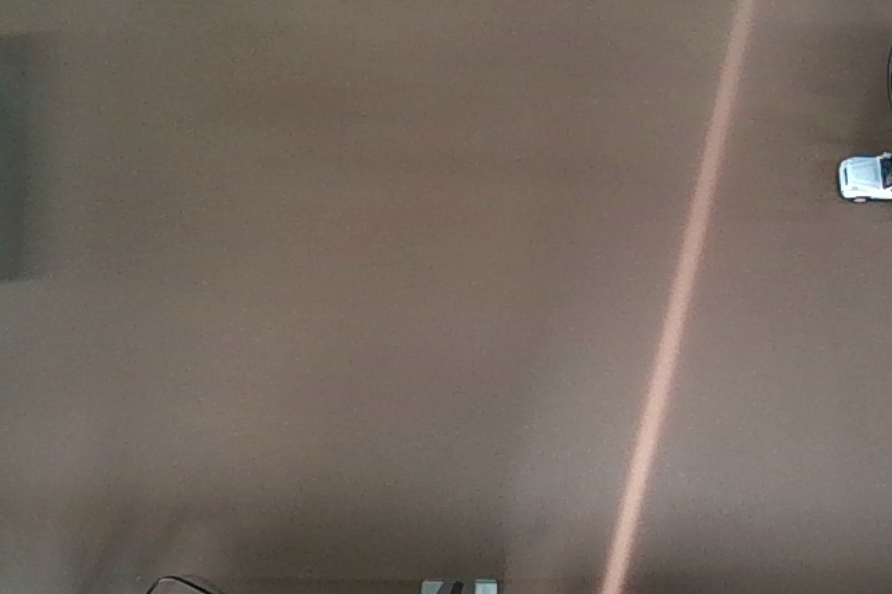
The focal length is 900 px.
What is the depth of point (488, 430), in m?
1.02
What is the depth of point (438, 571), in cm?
96.7
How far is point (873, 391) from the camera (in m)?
1.03
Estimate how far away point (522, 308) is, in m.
1.06
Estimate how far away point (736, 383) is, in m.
1.03
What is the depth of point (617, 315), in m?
1.06
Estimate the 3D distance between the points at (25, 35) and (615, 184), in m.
0.79
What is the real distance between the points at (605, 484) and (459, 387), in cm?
19.4
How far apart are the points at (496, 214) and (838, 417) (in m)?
0.46
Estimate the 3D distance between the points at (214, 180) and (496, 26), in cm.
41.0
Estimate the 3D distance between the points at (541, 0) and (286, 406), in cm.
60.7
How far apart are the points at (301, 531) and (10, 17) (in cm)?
76.3
